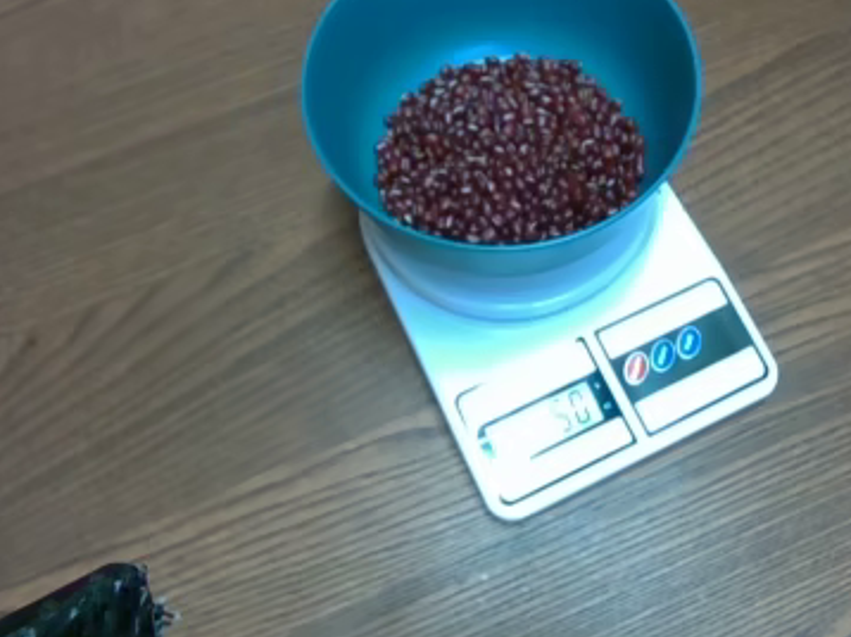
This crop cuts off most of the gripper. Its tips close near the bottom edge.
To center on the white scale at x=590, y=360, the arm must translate right.
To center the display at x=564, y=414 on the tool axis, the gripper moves 1.5 centimetres to the right and 11.7 centimetres down.
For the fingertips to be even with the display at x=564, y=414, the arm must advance 23.5 centimetres.
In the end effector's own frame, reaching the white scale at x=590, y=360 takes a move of 2.7 centimetres to the right, 9.8 centimetres down and 25.2 centimetres forward.
